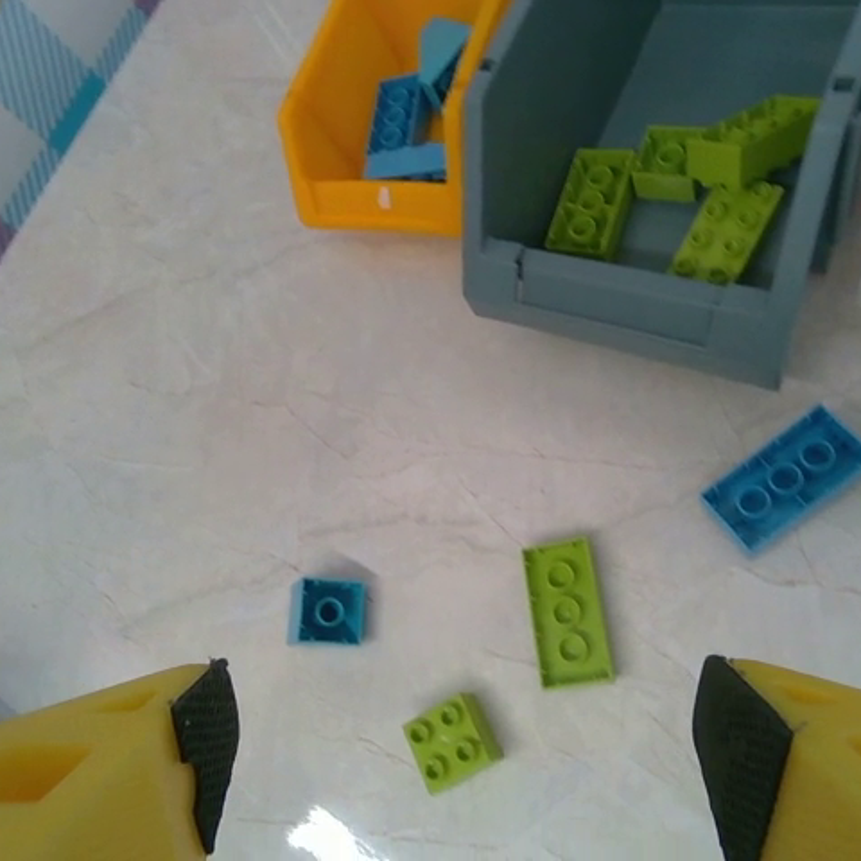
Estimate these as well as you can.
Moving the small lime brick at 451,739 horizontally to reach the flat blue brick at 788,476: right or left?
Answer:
Right.
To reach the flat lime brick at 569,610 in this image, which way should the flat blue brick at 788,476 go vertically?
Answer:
Down.
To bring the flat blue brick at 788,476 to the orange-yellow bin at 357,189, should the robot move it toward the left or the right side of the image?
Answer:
Left.
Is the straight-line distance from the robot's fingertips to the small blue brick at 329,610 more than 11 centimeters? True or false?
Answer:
True.
